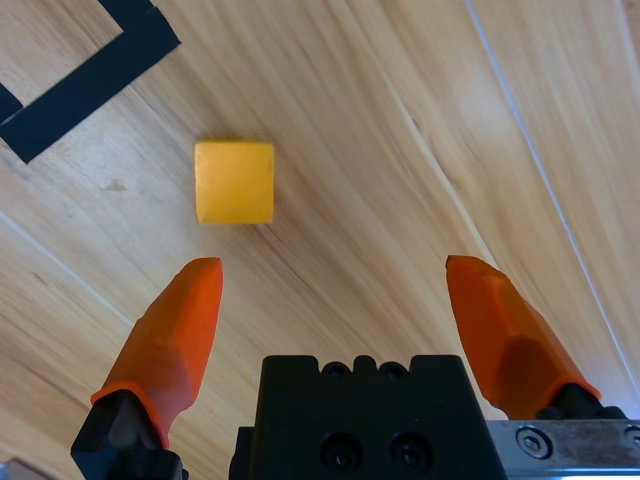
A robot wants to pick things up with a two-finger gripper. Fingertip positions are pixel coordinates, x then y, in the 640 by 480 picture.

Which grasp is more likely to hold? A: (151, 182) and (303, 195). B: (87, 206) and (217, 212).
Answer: A

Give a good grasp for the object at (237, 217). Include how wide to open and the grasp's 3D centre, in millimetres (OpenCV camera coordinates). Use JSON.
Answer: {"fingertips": [[176, 176], [283, 175]], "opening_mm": 59, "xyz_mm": [-50, -41, 221]}

